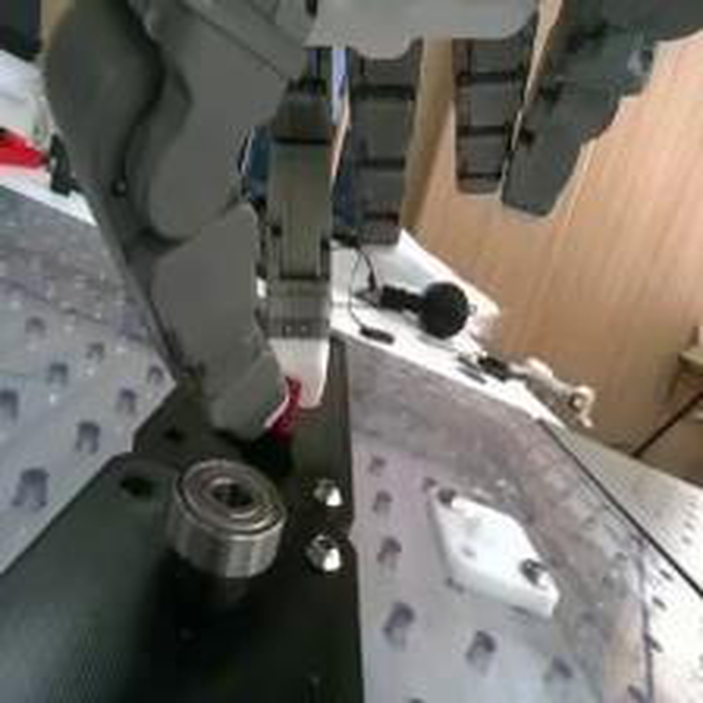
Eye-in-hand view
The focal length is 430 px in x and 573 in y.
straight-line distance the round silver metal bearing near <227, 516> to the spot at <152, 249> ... 4.1 centimetres.
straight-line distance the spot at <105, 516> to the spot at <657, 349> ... 335.5 centimetres.
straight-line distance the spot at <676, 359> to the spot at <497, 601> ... 336.2 centimetres.
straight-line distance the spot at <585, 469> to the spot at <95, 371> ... 31.1 centimetres.
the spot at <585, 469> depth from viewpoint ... 31.2 centimetres.
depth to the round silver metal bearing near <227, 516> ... 8.5 centimetres.
